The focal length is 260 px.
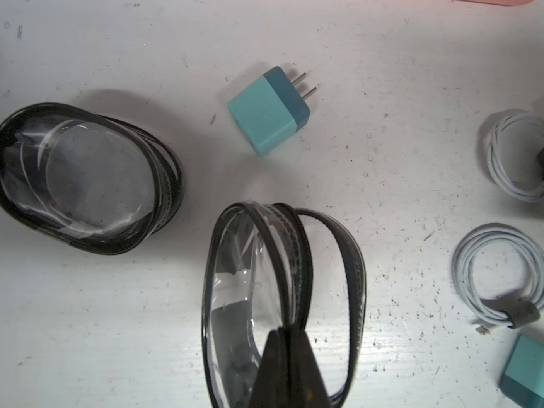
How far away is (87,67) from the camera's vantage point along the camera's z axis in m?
0.20

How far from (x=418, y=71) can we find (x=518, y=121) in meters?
0.09

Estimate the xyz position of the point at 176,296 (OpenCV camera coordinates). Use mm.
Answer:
(-69, 62, 196)

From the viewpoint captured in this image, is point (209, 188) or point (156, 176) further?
point (209, 188)

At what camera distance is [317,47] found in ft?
0.67

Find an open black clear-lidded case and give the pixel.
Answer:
[236, 288]

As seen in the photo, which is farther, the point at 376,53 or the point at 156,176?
the point at 376,53

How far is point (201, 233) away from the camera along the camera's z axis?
0.648 feet

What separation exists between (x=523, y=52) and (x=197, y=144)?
0.28 meters

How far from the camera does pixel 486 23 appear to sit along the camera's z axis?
0.682ft

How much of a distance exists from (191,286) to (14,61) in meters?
0.21

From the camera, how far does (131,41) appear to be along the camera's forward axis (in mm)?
203

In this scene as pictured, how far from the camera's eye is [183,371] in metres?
0.19

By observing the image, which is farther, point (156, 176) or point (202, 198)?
point (202, 198)

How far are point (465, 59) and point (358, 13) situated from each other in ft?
0.32

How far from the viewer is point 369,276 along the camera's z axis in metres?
0.20

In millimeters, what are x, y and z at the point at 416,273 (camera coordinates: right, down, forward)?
(112, 50, 198)

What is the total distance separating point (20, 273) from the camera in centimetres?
19.5
